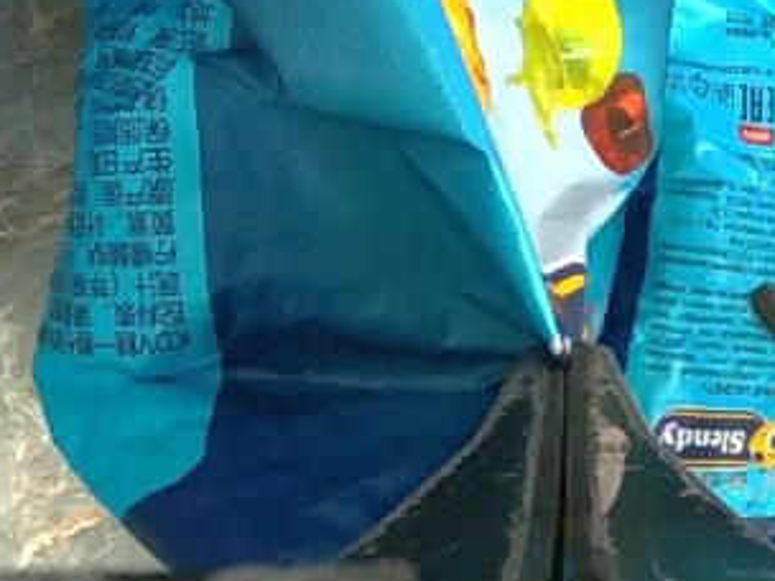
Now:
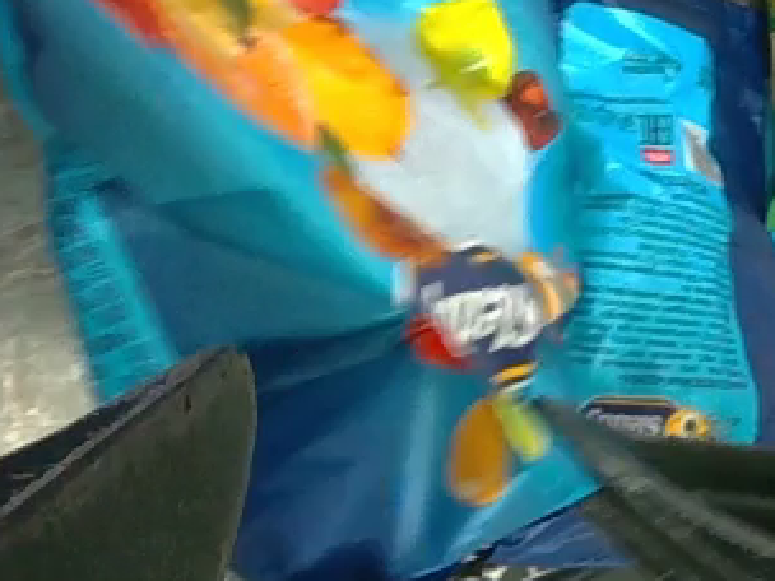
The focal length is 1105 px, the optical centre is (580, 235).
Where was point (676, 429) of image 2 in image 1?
[762, 445]
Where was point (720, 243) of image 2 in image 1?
out of view
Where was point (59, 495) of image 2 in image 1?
on the gripper
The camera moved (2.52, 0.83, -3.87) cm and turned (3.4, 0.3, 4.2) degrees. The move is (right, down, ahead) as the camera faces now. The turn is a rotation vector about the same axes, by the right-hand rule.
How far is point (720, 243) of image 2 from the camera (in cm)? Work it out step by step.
Same point in image 1: out of view, so can't triangulate
Depth ≈ 35.6 cm
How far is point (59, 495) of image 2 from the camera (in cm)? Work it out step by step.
Same point in image 1: it moves with the camera, so can't triangulate
Depth ≈ 9.6 cm
